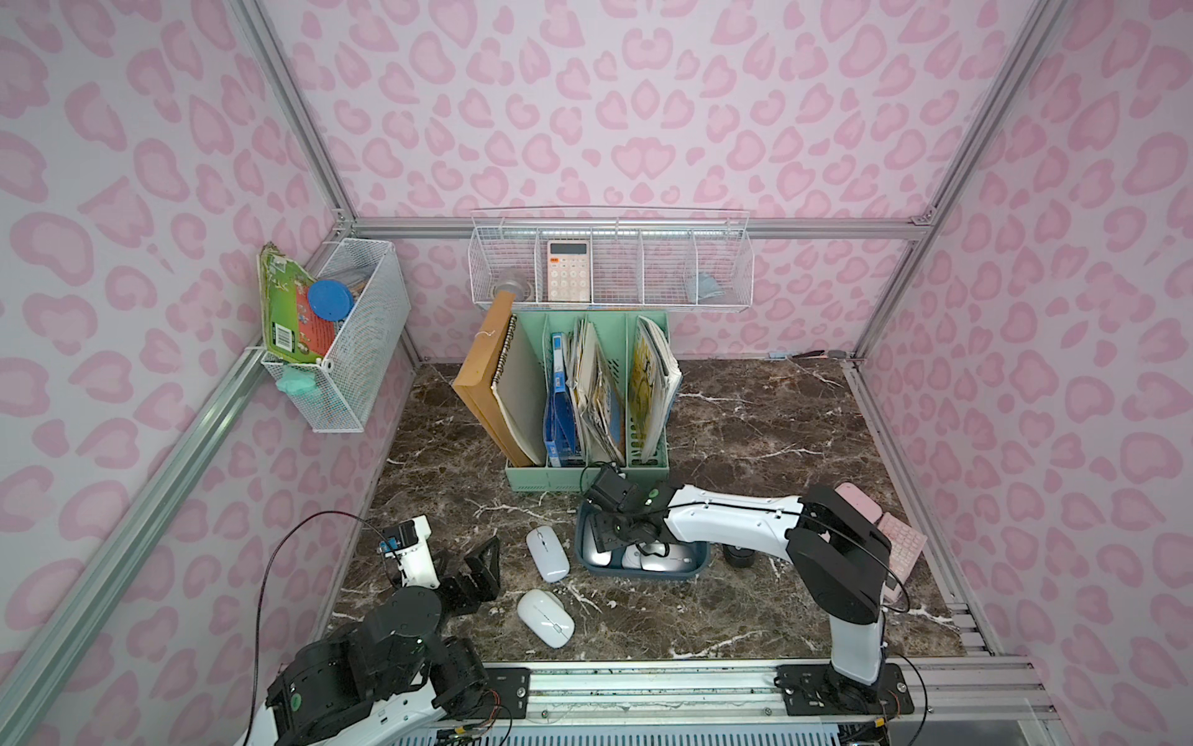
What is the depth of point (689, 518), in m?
0.597
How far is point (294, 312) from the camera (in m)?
0.733
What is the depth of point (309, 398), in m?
0.750
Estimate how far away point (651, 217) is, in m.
0.977
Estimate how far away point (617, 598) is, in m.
0.847
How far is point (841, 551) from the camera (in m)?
0.513
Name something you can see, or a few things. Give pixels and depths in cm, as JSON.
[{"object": "flat white mouse", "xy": [543, 614], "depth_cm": 79.7}, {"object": "white rounded mouse", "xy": [552, 561], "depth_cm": 87.7}, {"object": "picture books stack", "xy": [590, 369], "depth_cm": 89.8}, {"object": "green card package", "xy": [287, 319], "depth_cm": 73.6}, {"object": "blue folder", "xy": [560, 428], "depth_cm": 95.2}, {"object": "brown folder", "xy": [473, 383], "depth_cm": 73.7}]
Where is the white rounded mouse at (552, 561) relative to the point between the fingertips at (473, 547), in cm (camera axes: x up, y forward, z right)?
-8.7, 18.8, 9.2
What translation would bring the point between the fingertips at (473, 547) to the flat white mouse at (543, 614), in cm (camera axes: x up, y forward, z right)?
-14.9, 10.8, 8.8
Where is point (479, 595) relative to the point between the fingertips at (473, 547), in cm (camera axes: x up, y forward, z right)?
-3.5, -8.2, 3.3
